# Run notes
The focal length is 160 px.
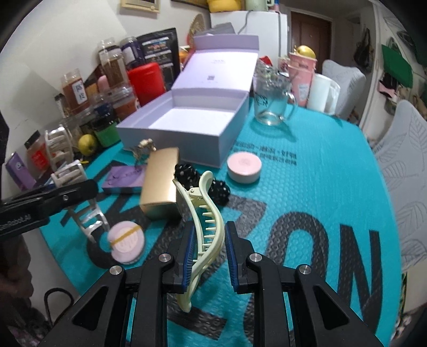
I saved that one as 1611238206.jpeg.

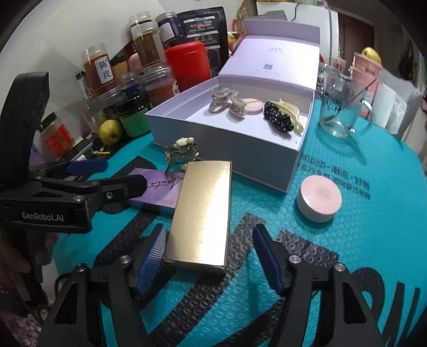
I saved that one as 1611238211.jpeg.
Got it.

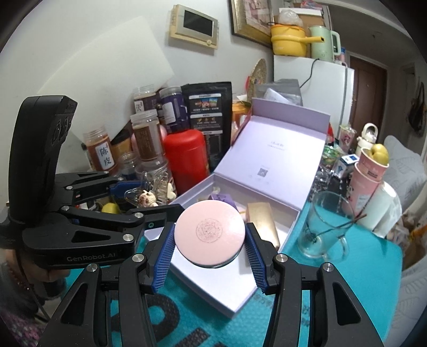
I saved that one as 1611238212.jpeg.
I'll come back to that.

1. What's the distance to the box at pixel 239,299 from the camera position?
Somewhere near 21.0 cm.
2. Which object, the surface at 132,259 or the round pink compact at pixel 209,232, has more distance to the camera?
Probably the round pink compact at pixel 209,232.
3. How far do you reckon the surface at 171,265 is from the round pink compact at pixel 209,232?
Estimated: 17.2 cm.
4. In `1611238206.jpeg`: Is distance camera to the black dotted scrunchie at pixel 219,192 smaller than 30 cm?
yes
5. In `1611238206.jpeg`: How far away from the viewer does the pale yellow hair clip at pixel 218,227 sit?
Somewhere near 10.9 cm.
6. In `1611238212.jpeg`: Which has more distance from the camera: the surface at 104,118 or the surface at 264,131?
The surface at 264,131, by depth.
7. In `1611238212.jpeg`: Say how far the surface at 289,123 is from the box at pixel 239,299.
I get 42.0 cm.
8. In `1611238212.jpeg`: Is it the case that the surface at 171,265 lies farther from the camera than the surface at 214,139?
no
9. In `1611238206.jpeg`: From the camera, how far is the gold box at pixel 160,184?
That's 19.2 cm.
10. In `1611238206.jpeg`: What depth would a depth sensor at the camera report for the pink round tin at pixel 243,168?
I'd estimate 22.1 cm.
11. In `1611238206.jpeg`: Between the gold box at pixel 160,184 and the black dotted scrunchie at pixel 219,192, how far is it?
Around 7.2 cm.
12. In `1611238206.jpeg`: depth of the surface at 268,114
Depth: 32.0 cm.
